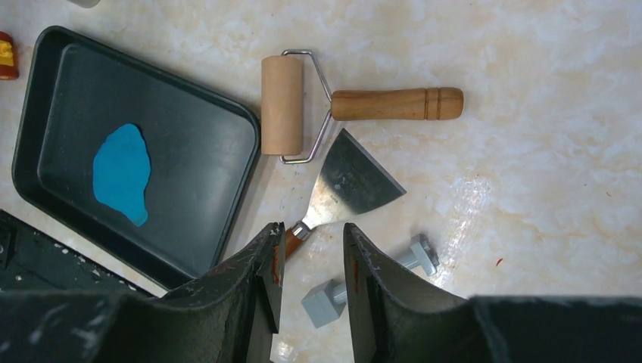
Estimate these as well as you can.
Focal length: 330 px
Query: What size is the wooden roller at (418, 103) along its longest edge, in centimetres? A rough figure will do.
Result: Estimated 12 cm.
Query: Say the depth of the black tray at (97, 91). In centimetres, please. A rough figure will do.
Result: Maybe 43 cm.
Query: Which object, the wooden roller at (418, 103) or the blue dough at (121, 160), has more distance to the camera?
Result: The farther one is the blue dough.
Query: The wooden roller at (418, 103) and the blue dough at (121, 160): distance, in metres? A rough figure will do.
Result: Looks like 0.37 m.
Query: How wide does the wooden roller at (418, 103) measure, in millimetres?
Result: 25 mm or so.
